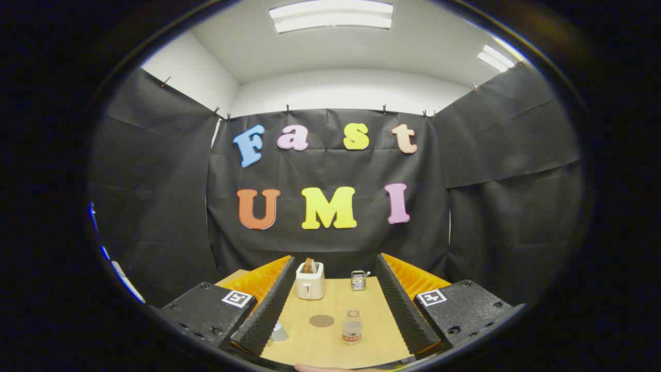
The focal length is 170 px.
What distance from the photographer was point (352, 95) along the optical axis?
1.377m

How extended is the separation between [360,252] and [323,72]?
2.130 meters

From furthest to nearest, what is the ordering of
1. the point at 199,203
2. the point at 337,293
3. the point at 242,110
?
the point at 242,110, the point at 199,203, the point at 337,293

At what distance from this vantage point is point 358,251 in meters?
1.006

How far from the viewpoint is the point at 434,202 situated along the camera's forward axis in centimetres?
109.0

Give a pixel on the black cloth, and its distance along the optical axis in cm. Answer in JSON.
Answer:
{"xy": [331, 170], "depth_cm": 113.9}

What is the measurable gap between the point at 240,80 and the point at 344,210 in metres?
2.547

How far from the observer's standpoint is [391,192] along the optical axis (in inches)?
42.97

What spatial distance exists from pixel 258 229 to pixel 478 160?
5.140ft

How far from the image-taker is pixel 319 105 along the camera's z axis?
1.331 meters

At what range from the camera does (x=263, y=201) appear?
1.078 metres

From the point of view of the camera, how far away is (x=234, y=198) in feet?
3.558

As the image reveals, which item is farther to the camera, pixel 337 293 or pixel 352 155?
pixel 352 155

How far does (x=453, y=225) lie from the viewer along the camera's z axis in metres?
1.008

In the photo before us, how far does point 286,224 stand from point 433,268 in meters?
1.124

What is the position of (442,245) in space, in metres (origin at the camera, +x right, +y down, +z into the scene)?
(0.795, 0.456, 1.021)

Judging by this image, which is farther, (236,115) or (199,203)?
(236,115)

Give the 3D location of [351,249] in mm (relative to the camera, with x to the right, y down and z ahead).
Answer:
(100, 416, 1008)

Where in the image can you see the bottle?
[352,327]

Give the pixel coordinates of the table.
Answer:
(331, 349)
